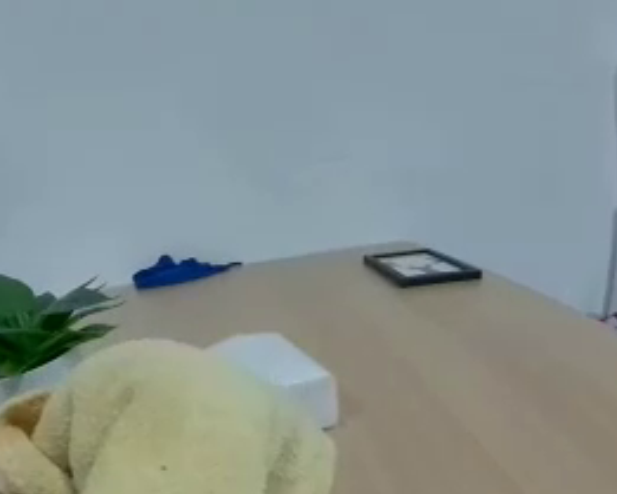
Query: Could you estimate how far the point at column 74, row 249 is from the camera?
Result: 32.1 inches
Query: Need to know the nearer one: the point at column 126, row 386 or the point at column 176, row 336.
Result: the point at column 126, row 386
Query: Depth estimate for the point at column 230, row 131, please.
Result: 35.7 inches
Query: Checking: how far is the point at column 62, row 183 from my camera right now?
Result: 31.1 inches
